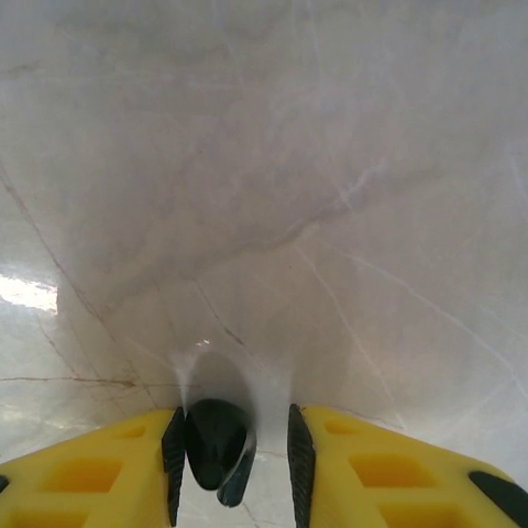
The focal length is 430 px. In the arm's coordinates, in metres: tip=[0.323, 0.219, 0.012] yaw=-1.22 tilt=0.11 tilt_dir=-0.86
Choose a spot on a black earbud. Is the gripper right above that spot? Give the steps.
Black earbud: at (213, 435)
Spot straight below the gripper: (233, 428)
Gap right in the picture ≈ -0.005 m
Gap up in the picture ≈ 0.006 m
Picture right, in the arm's axes = (cos(yaw), sin(yaw)) = (cos(-1.22), sin(-1.22)) = (0.344, -0.939)
Picture up, in the arm's axes = (-sin(yaw), cos(yaw)) = (0.939, 0.344)
Move = gap right × picture right + gap up × picture up = -0.005 × (0.344, -0.939) + 0.006 × (0.939, 0.344) = (0.004, 0.007) m
Target = tip + move = (0.323, 0.219) + (0.004, 0.007) = (0.327, 0.226) m
Distance to move = √(0.004² + 0.007²) = 0.008 m
Lined up (within 0.02 m)? 0.008 < 0.02, so yes
